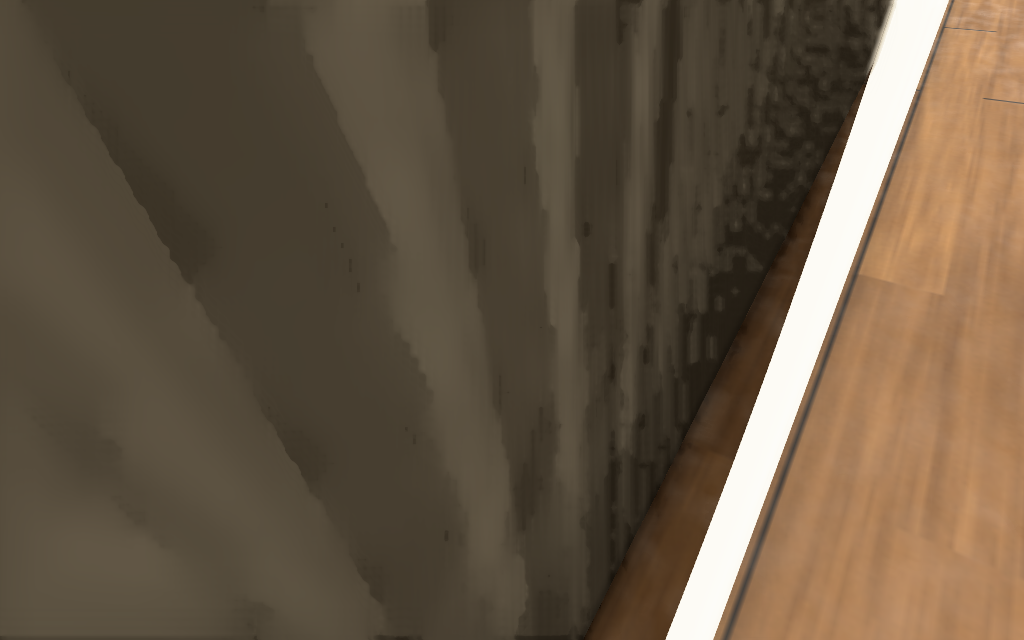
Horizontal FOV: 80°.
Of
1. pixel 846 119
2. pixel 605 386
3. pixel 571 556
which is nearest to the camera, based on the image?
pixel 605 386

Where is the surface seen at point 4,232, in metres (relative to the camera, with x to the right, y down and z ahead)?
(-0.071, -0.012, 0.085)

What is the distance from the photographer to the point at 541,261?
0.235 m

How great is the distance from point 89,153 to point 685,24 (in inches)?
10.60

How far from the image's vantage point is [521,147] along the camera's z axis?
196mm

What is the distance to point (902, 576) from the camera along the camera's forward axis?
0.571 m

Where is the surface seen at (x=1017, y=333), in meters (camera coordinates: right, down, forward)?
(0.639, 0.017, 0.770)

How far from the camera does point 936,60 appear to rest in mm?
1361

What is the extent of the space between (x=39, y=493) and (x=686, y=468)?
25.55 inches

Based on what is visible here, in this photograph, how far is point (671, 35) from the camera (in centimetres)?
27.6

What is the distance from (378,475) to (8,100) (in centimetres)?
13.1

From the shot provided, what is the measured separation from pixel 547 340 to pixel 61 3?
8.03 inches

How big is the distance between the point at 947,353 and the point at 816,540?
13.21 inches

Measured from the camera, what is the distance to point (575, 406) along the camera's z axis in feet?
1.069

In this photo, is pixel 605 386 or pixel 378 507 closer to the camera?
pixel 378 507

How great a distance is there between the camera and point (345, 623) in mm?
195

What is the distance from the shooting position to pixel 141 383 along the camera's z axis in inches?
4.32

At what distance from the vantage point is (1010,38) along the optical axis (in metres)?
1.409

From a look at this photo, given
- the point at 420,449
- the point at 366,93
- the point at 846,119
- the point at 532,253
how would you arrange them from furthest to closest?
the point at 846,119, the point at 532,253, the point at 420,449, the point at 366,93

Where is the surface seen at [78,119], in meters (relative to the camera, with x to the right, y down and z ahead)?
(-0.063, -0.029, 0.089)

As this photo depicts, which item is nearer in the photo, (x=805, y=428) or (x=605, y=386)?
(x=605, y=386)

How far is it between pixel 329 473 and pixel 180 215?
8.4 cm

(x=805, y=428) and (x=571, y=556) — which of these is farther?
(x=805, y=428)
